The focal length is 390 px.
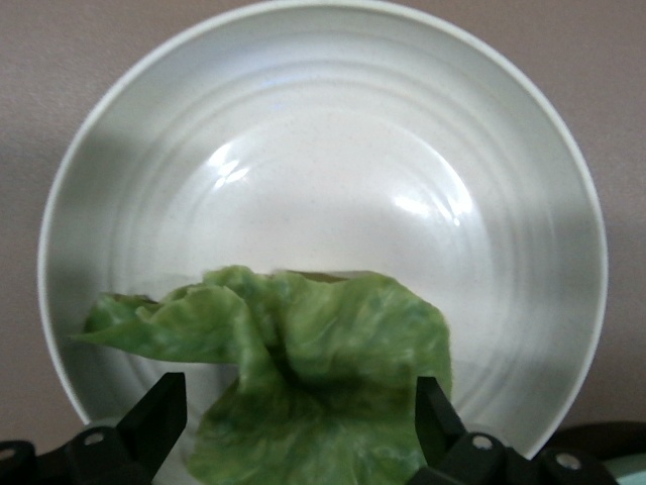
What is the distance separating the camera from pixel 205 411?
0.152m

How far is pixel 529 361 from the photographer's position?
6.06 inches

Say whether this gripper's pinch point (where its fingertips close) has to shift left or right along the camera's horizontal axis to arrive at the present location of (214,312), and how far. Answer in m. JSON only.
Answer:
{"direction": "left", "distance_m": 0.030}

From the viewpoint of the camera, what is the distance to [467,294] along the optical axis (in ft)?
0.517

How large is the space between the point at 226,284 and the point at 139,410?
0.164ft

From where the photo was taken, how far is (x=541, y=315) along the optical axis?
0.151 meters

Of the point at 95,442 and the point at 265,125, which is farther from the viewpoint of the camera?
the point at 265,125

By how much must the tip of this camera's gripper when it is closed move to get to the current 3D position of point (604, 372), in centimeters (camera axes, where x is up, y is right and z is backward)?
(0.7, 13.4, -0.8)

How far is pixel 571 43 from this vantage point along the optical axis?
0.148 m

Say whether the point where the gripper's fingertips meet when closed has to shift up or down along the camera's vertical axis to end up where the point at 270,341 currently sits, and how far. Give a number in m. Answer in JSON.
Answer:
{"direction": "up", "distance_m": 0.027}

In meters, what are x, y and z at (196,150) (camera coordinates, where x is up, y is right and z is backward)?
(0.035, -0.048, -0.143)

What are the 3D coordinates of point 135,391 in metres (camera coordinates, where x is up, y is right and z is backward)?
(-0.057, -0.075, -0.153)

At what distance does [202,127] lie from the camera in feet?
0.459

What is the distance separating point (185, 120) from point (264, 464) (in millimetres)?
129

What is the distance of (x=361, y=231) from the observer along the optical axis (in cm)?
15.3

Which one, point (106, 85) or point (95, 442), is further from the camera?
point (106, 85)

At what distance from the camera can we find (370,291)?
5.86 inches

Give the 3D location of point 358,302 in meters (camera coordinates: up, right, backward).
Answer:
(-0.021, 0.012, -0.148)

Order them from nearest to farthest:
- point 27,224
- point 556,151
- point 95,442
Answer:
point 95,442
point 556,151
point 27,224

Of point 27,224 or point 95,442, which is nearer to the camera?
point 95,442

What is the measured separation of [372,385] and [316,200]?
7.5 cm

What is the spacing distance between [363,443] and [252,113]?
133 mm

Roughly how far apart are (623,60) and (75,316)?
8.95 inches

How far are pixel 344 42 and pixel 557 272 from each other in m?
0.113

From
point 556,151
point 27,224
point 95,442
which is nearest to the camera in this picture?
point 95,442

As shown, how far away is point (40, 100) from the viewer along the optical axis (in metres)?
0.147

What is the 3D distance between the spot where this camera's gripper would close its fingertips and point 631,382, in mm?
147
